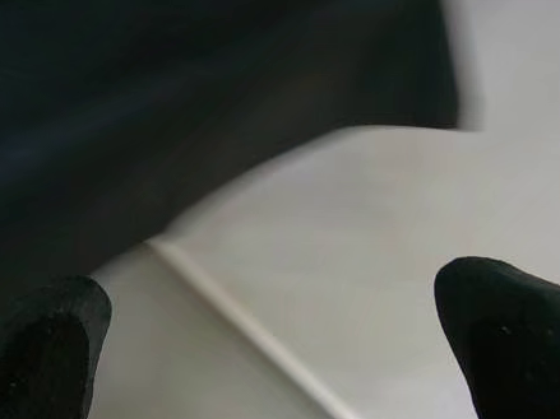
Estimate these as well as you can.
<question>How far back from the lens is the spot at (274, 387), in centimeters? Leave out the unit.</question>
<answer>84.7</answer>
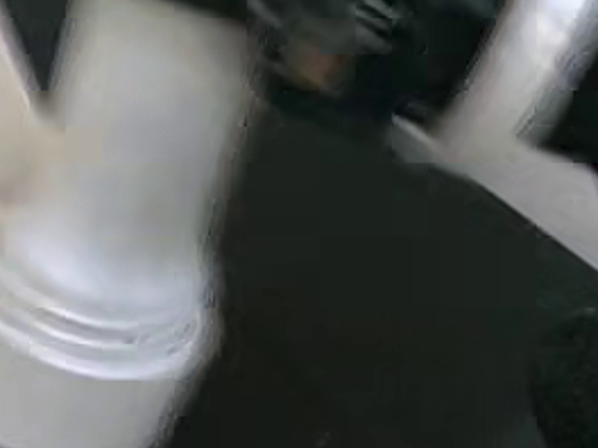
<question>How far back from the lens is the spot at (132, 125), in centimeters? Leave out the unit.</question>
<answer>21.5</answer>
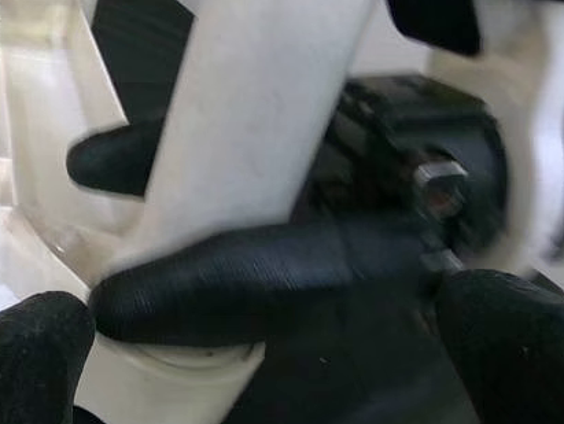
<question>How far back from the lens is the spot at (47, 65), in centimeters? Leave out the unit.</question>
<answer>35.3</answer>
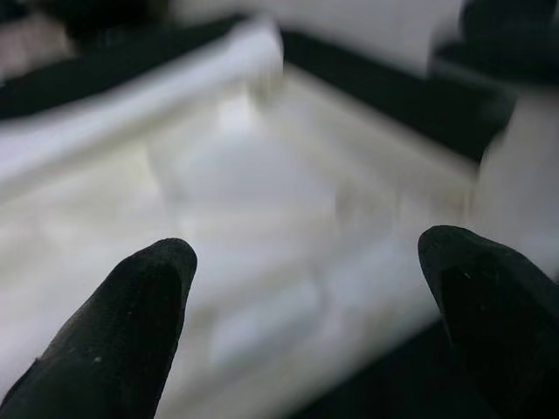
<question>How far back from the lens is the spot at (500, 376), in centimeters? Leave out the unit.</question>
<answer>6.9</answer>
